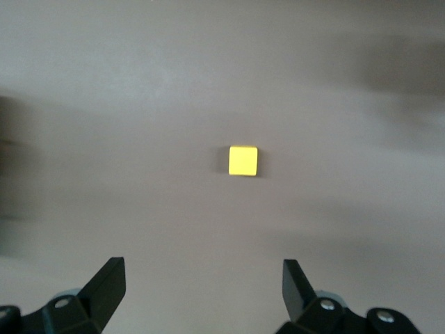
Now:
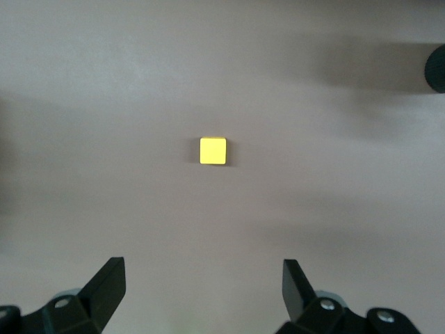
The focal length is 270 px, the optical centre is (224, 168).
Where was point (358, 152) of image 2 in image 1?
[403, 164]
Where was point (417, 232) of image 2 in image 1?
out of view
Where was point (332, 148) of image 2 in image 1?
[373, 159]
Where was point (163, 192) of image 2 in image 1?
[188, 203]
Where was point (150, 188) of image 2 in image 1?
[175, 198]
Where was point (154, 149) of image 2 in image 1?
[179, 158]
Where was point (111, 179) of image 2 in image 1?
[135, 188]
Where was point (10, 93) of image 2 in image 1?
[37, 99]
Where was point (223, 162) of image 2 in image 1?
[254, 173]
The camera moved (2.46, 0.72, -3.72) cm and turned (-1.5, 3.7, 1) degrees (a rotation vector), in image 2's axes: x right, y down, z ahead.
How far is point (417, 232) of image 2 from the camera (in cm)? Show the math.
Match in image 1: out of view, so can't triangulate
Estimated depth ≈ 59.2 cm
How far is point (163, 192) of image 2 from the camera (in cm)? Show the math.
Match in image 1: (188, 203)
Lens distortion: small
Without the rotation = (188, 203) rotated by (1.5, -3.7, -1) degrees = (171, 197)
Shift in x = 171 - 163 = 8 px, too small to triangulate
Estimated depth ≈ 58.9 cm
